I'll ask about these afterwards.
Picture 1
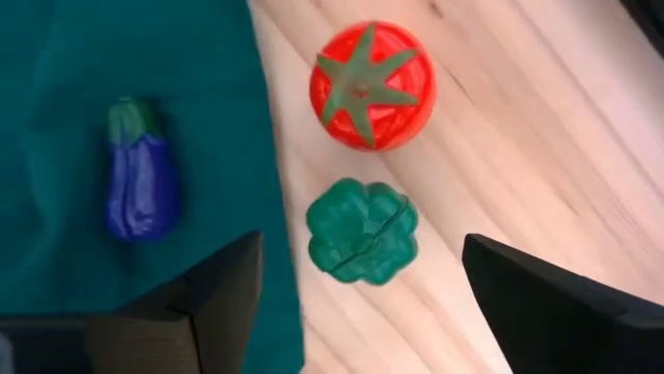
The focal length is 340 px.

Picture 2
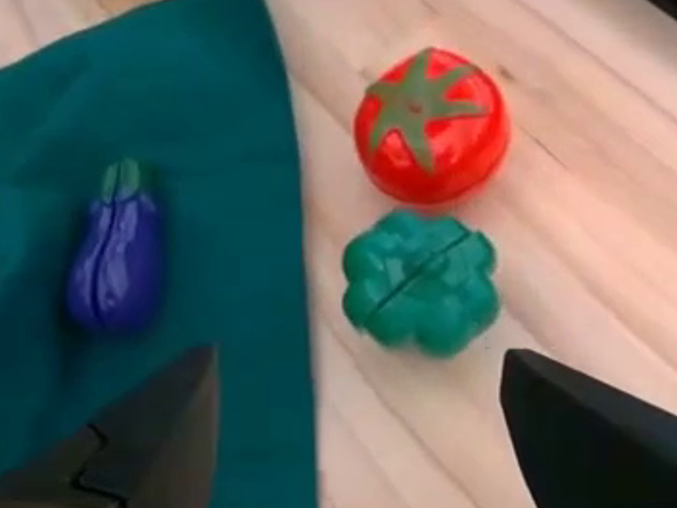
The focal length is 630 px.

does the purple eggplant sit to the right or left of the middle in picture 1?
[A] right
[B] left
B
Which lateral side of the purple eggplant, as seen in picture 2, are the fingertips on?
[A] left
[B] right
B
